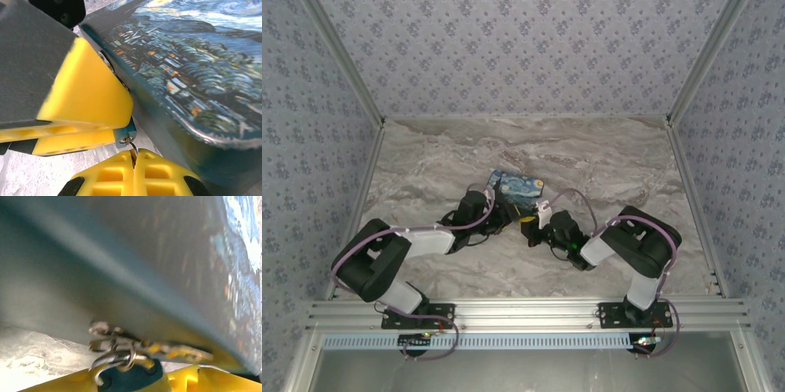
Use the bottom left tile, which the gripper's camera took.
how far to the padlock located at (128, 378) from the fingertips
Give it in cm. 1.4
